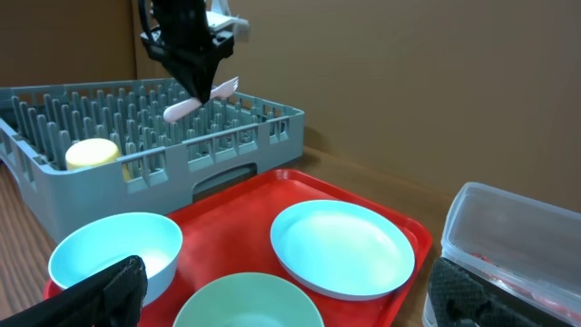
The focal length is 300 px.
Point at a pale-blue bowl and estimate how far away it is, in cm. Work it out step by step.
Pixel: (343, 250)
Edge pixels: (271, 232), (413, 268)
Size in pixels = sqrt((413 - 271)**2 + (268 - 232)**2) = 146 px
Actual size ~ 17.9 cm
Distance = focal length * actual size / size in pixels = 300 * 17.9 / 146 = 36.8 cm
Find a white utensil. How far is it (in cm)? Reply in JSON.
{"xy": [182, 108], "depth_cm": 42.8}
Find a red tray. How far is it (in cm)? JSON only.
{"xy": [224, 222], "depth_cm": 42.2}
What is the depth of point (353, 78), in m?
0.629
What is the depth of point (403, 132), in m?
0.596
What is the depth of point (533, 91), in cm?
45.8
